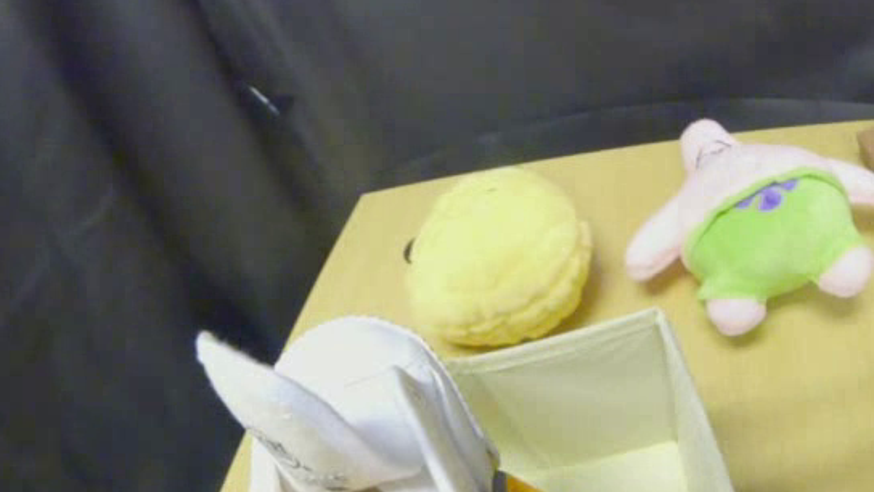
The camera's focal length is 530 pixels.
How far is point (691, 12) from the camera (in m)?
0.581
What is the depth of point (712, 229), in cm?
35.5
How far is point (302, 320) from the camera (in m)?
0.563
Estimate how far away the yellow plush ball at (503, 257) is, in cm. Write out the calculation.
Real size ≈ 14.9 cm
Opposite edges: (410, 257), (590, 257)
Size in pixels = 590 - 410 = 180 px
Depth = focal length * real size / size in pixels = 530 * 14.9 / 180 = 43.9 cm
